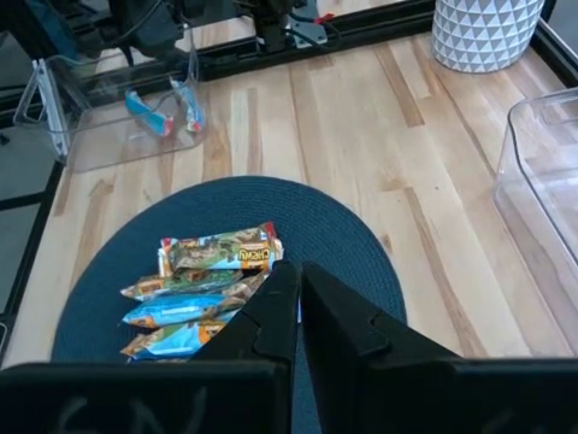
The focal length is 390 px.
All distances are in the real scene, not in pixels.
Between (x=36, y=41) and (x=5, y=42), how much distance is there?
313.8 cm

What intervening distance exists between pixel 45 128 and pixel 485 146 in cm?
64.1

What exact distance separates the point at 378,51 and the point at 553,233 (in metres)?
0.379

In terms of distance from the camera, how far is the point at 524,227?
422 mm

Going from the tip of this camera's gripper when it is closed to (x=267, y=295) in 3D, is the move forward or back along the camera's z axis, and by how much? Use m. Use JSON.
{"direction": "back", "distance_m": 0.028}

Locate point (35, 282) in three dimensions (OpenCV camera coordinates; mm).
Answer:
(-324, 84, 481)

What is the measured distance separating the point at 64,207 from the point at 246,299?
33.6cm

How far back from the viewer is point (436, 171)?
1.578 feet

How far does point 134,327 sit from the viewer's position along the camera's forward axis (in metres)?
0.421

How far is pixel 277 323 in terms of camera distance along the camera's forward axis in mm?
69

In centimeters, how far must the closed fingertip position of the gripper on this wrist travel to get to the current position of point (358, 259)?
32.7

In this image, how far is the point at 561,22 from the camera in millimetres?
1909

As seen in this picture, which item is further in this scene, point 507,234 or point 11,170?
point 11,170

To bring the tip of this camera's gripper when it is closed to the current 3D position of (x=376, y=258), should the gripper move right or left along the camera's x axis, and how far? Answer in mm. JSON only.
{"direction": "right", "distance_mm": 88}

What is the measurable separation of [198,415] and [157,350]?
0.382 m

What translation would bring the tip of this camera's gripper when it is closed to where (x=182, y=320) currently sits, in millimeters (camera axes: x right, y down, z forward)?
(-110, 84, 274)

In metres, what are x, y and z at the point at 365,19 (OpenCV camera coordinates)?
(0.127, -0.330, 0.660)

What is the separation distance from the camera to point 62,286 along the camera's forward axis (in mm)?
472

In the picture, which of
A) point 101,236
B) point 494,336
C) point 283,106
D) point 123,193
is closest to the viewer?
point 494,336

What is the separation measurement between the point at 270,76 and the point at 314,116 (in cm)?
12.9

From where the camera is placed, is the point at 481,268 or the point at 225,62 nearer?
the point at 481,268

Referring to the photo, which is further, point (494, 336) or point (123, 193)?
point (123, 193)

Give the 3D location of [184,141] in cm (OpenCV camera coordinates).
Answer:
(-15.5, -11.2, 57.4)

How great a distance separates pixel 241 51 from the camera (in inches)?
26.43

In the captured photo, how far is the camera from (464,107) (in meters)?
0.533

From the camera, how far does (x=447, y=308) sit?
15.30 inches

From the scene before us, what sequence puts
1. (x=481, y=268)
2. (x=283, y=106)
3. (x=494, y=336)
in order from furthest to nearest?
(x=283, y=106), (x=481, y=268), (x=494, y=336)
